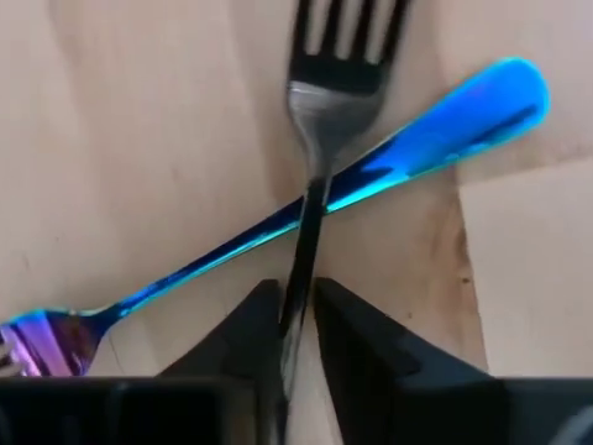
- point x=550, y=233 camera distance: 0.09 m.
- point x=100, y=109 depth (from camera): 0.09 m.
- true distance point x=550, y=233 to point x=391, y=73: 0.05 m.
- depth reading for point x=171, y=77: 0.09 m.
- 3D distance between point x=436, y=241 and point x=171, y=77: 0.07 m.
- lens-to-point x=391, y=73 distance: 0.08 m.
